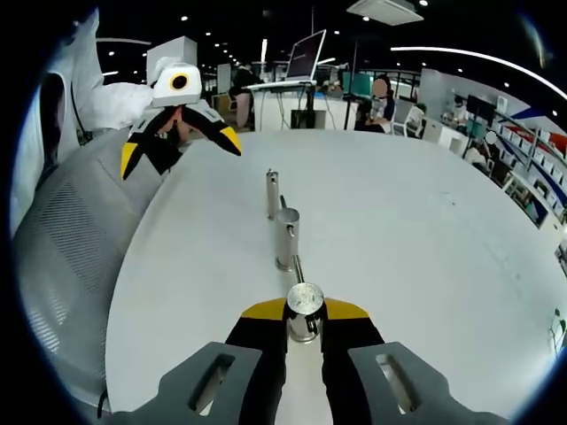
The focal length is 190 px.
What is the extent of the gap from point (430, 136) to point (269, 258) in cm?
347.7

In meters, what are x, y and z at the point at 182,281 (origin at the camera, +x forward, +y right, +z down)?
(0.164, -0.116, 0.066)

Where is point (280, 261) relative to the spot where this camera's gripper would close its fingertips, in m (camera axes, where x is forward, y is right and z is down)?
(0.058, -0.018, -0.018)

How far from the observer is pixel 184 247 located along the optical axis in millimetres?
199

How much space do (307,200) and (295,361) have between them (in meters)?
0.214

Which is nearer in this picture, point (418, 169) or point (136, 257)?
point (136, 257)

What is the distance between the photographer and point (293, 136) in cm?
53.4

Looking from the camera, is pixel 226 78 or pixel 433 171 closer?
pixel 433 171

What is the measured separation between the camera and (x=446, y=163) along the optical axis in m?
0.508

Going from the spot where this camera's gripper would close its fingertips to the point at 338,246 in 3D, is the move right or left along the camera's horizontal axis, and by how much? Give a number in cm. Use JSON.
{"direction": "right", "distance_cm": 4.7}

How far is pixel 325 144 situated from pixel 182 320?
0.500 m

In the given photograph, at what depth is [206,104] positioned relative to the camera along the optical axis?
242 millimetres

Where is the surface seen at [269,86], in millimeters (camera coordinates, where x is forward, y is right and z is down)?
(557, -88, -471)

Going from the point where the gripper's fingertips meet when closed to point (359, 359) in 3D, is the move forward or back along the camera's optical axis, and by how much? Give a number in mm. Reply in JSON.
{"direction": "back", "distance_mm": 75}

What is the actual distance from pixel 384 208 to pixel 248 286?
0.739 feet

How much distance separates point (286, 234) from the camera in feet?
0.499

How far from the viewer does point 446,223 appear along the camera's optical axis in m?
0.247

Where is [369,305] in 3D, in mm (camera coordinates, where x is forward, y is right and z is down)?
(154, 70, 82)

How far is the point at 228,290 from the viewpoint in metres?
0.162

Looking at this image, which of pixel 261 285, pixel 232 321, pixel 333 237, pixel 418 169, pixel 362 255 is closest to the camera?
pixel 232 321

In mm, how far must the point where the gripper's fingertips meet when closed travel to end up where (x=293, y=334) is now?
31

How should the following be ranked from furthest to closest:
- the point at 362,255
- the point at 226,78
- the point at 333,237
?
the point at 226,78, the point at 333,237, the point at 362,255

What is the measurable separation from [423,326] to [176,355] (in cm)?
22.6

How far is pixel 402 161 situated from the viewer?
1.450ft

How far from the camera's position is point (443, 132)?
2125mm

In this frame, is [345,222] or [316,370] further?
[345,222]

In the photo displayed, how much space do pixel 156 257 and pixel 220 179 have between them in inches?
7.50
